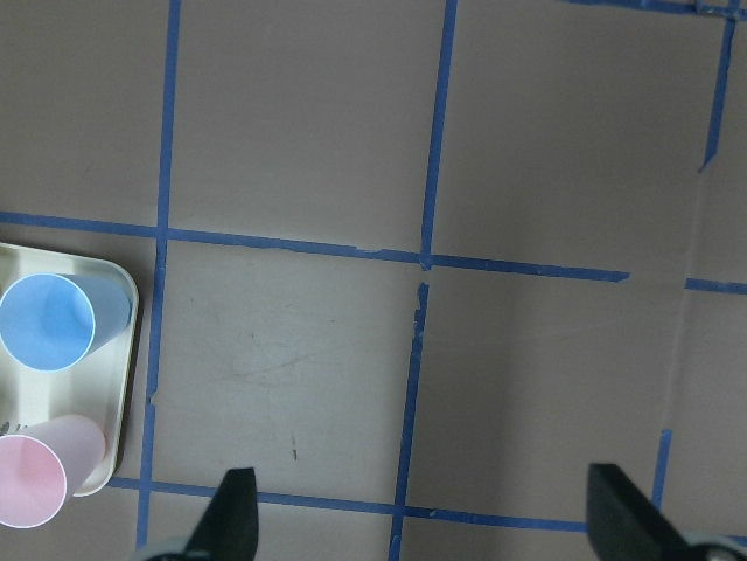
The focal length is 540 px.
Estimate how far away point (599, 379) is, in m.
0.501
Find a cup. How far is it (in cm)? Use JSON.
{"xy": [65, 452], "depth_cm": 44.1}
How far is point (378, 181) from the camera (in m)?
0.485
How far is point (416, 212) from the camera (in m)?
0.488
